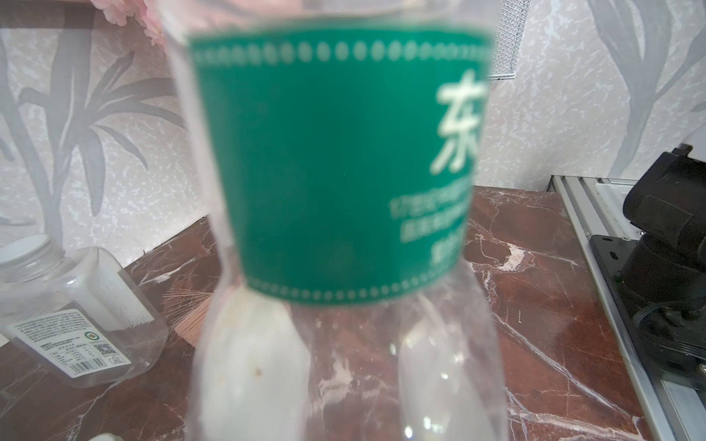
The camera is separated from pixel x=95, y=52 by 0.42 m.
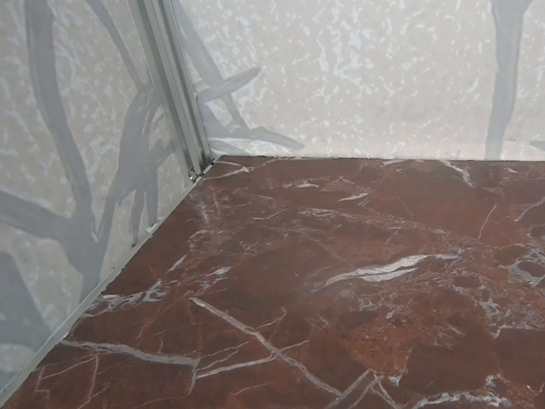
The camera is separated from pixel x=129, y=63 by 0.46 m.
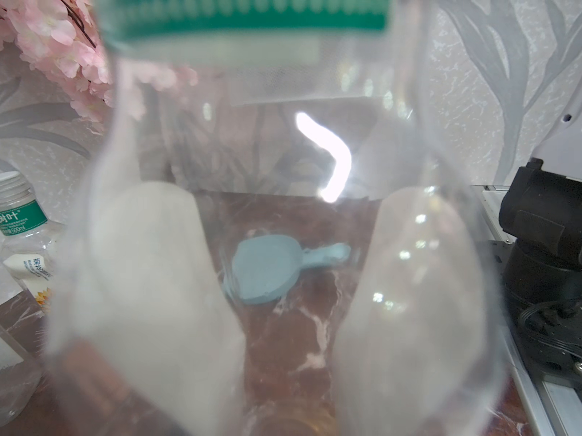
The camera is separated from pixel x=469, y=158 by 0.54 m.
